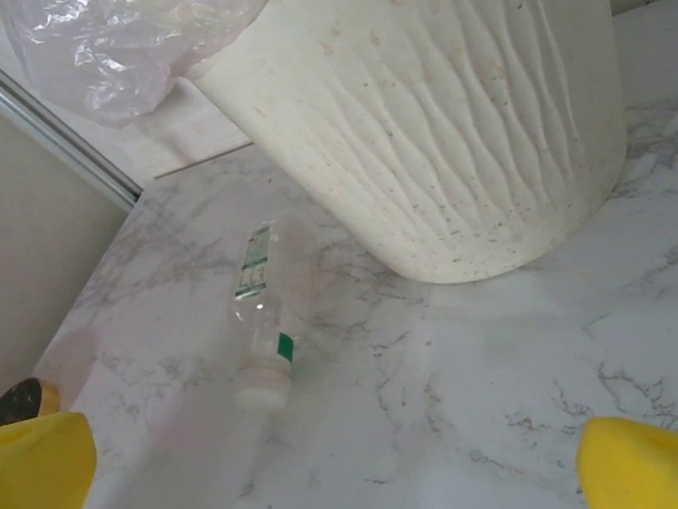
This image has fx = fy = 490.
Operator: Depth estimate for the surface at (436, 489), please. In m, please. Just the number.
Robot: 0.278
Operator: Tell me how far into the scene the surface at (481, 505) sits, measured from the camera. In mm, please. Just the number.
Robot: 260
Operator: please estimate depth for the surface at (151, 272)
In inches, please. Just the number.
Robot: 25.1
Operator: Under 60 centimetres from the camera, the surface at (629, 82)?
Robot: yes
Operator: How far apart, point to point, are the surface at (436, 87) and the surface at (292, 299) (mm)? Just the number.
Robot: 219
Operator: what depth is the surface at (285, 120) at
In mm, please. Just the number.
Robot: 249
